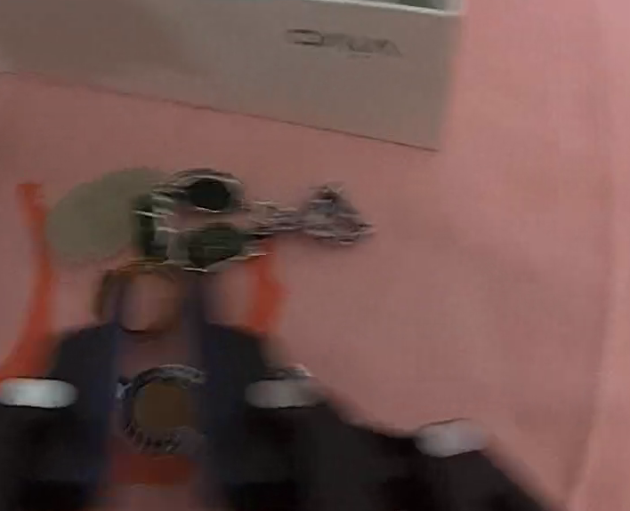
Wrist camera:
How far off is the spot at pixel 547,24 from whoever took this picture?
169 millimetres
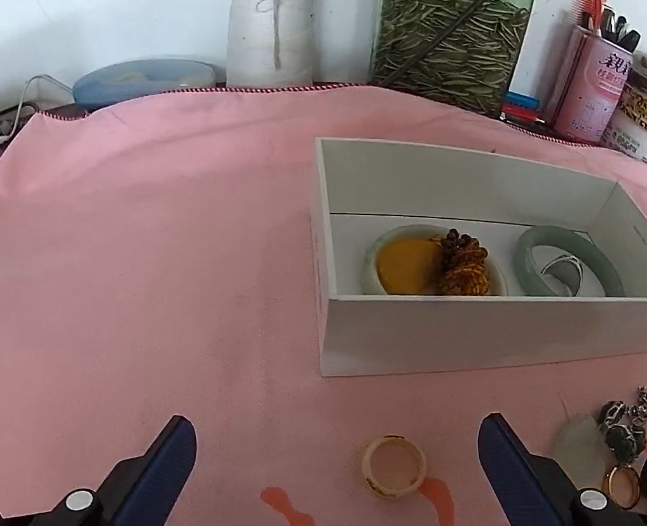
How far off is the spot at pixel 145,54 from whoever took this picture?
324 millimetres
